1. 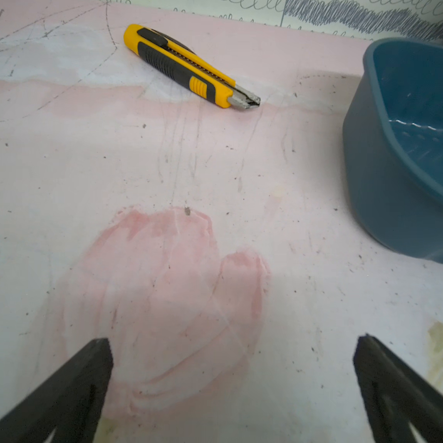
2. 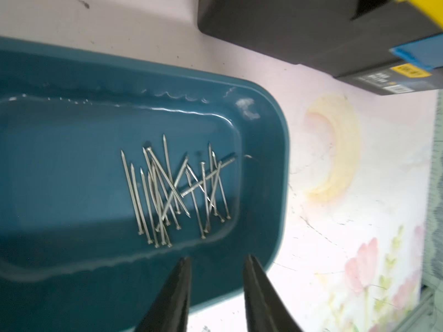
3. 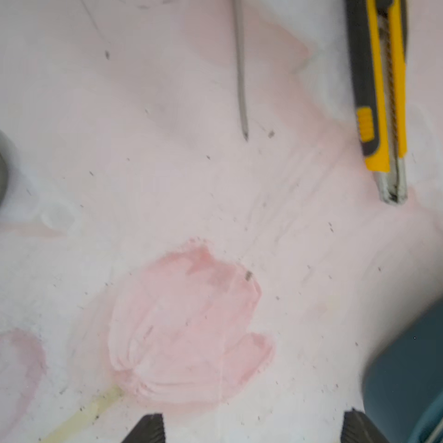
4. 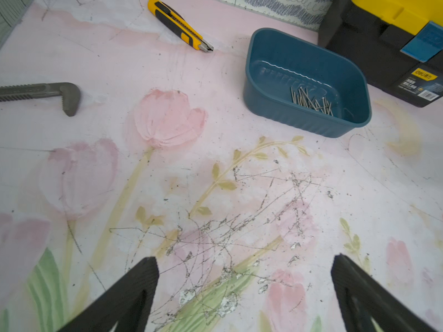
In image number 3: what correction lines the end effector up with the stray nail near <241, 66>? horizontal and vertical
6mm to the left and 98mm up.
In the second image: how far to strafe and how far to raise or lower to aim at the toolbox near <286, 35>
Approximately 61mm to the right and 107mm up.
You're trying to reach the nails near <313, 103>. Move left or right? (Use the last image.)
Right, no doubt.
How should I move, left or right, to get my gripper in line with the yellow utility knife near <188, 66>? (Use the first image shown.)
Should be left.
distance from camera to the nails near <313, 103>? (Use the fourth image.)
It's about 401mm away.
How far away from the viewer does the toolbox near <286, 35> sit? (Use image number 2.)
Close to 163mm.
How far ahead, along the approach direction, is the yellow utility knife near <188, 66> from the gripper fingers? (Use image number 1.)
Roughly 198mm.
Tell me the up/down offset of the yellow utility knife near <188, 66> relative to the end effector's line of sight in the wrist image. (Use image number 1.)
Moving 87mm up aligns it.
